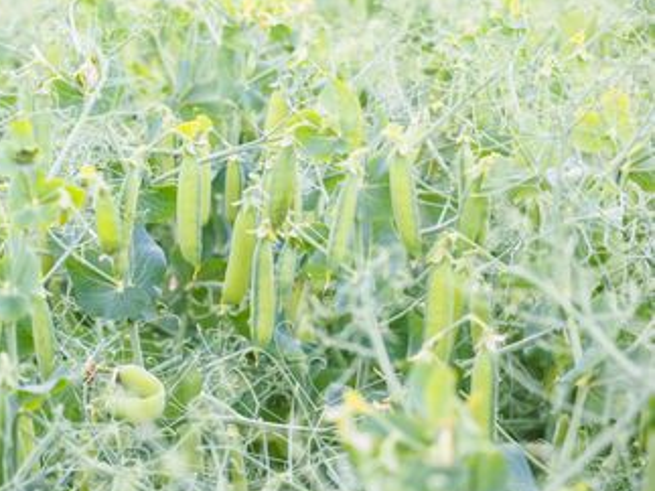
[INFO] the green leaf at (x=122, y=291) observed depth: 86.8 cm.
